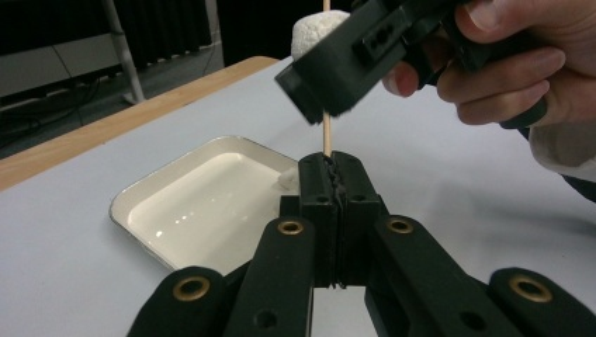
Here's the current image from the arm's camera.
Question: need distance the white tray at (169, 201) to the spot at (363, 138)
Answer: Roughly 23.0 cm

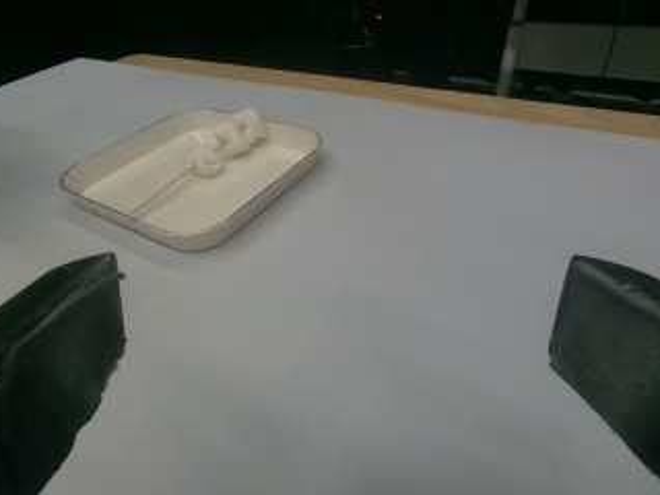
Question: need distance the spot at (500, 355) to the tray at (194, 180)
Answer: Roughly 23.4 cm

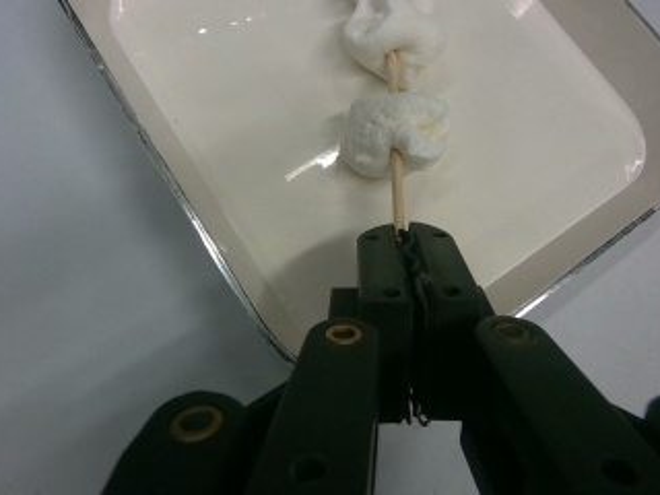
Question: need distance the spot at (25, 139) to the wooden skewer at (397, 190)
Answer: Roughly 9.8 cm

